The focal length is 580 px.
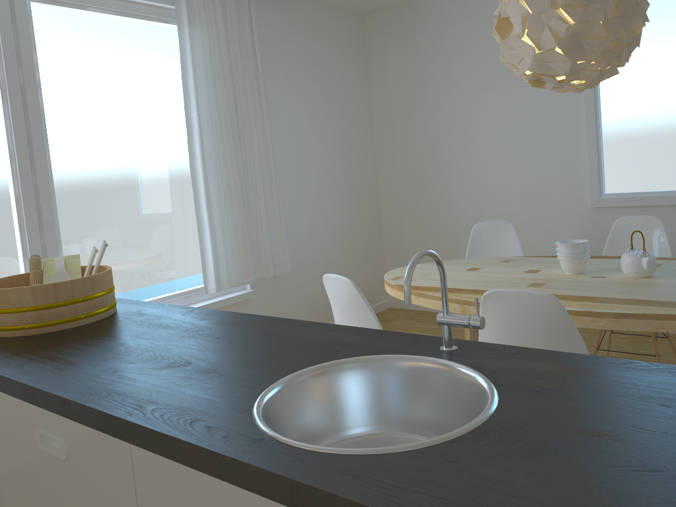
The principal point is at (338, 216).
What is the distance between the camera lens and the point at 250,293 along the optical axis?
162 inches

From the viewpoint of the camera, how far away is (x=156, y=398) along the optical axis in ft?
3.47

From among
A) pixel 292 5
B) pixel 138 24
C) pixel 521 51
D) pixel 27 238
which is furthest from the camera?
pixel 292 5

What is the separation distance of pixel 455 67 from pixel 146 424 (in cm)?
437

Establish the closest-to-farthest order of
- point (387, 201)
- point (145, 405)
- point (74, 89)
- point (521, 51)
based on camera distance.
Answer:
point (145, 405), point (521, 51), point (74, 89), point (387, 201)

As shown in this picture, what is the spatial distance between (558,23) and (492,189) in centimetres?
249

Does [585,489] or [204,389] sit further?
[204,389]

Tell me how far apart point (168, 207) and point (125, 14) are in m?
1.20

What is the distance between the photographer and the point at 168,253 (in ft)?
12.3

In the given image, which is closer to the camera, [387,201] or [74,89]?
[74,89]

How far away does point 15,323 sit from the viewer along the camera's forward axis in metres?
1.63

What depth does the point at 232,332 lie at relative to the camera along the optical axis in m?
1.47

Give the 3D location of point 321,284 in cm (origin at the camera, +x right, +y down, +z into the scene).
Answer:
(-14, 56, 477)

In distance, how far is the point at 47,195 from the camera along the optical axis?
3135mm

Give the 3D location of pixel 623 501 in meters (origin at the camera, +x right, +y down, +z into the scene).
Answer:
(0.31, 0.31, 0.63)

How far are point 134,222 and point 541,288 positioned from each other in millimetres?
2376

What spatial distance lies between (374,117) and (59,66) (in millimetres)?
2853

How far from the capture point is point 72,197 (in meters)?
3.27

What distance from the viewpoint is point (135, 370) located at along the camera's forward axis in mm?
1236

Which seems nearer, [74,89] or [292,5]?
[74,89]

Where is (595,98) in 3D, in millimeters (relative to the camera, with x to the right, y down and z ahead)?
(1832, -843, 4153)

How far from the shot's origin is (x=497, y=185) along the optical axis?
4716 millimetres

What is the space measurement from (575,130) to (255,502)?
4.10 metres
